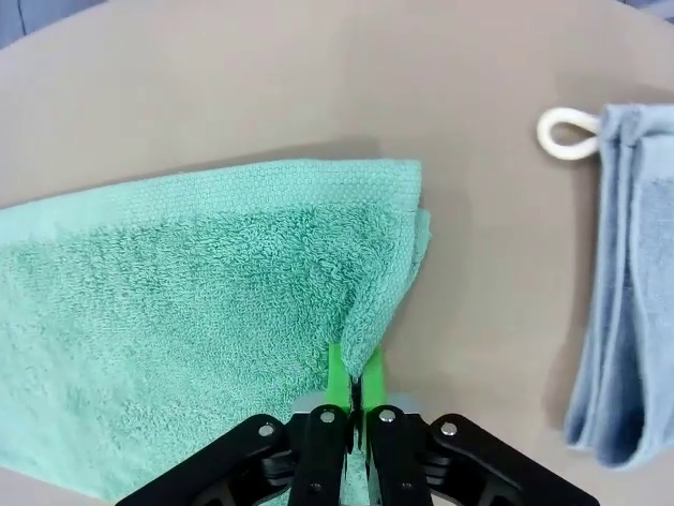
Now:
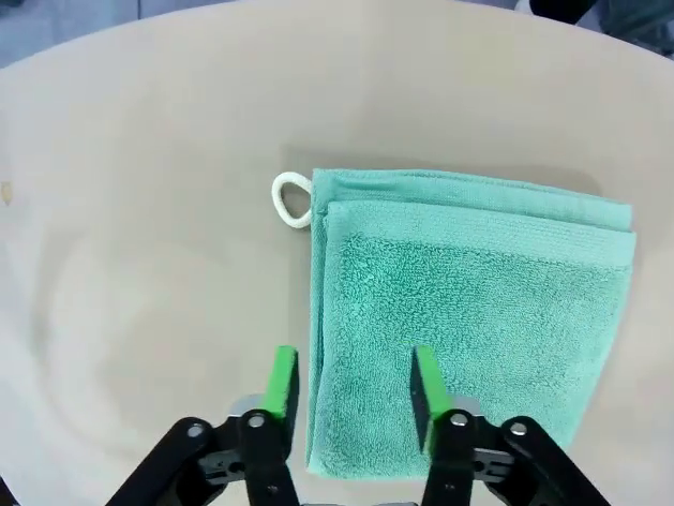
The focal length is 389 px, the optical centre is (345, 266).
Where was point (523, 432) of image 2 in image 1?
on the gripper
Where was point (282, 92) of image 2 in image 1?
out of view
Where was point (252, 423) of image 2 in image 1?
on the gripper
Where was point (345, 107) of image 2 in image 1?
out of view
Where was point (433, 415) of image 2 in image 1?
on the gripper
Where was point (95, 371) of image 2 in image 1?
out of view
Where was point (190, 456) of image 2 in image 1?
on the gripper
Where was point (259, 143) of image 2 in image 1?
out of view
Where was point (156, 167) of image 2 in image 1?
out of view
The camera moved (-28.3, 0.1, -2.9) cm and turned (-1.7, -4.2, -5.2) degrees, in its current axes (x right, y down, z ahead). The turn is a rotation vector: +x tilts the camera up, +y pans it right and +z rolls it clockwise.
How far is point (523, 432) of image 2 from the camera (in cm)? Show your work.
Same point in image 1: it moves with the camera, so can't triangulate
Estimated depth: about 9.2 cm
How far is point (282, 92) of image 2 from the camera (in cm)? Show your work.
Same point in image 1: out of view, so can't triangulate
Estimated depth: about 18.2 cm
